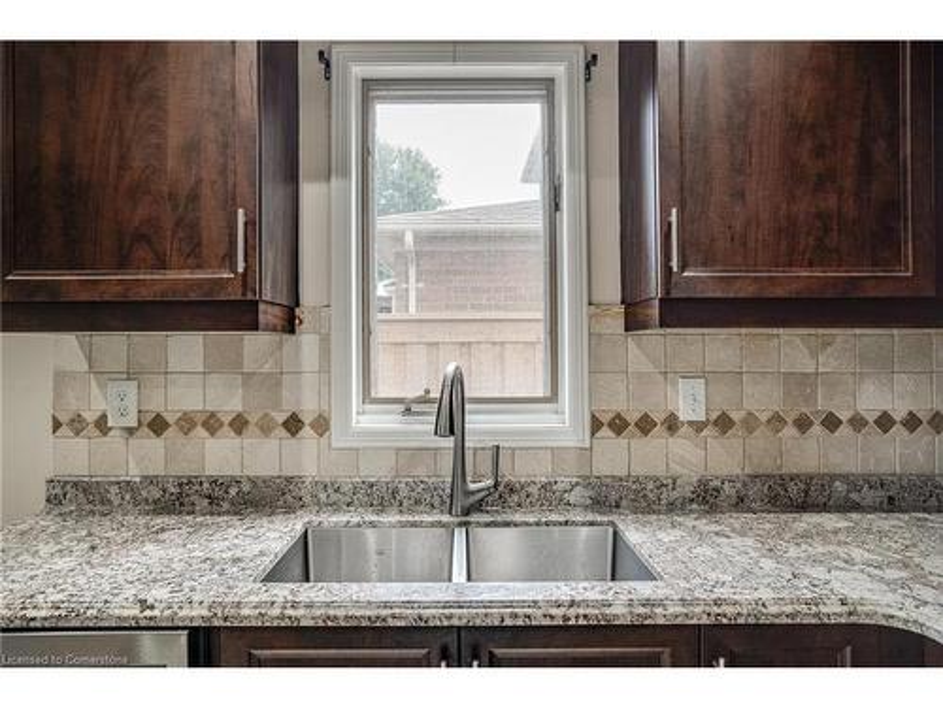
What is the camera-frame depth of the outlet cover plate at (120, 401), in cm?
171.3
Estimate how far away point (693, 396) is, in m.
1.728
